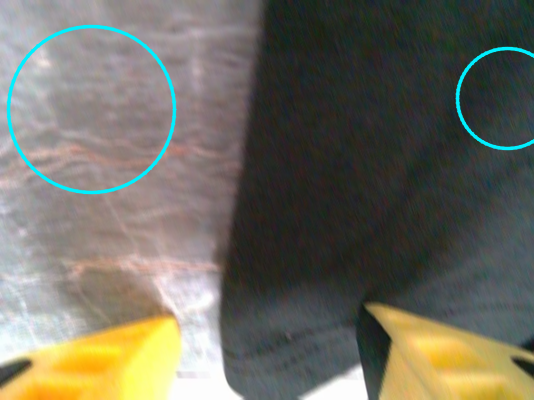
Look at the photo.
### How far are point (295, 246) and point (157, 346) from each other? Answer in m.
Roughly 0.041 meters.

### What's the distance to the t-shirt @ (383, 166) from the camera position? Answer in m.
Close to 0.067 meters.

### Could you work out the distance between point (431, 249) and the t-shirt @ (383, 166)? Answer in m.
I'd say 0.034 meters.

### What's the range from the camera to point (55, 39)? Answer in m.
The depth is 0.043 meters.

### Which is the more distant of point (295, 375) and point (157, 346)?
I think point (295, 375).

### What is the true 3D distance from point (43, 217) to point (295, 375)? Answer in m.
I get 0.099 meters.

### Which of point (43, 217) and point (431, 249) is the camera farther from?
Looks like point (431, 249).

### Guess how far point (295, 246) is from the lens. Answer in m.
Its depth is about 0.078 meters.

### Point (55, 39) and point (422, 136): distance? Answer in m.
That's roughly 0.062 meters.

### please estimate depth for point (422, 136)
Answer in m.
About 0.063 meters from the camera.

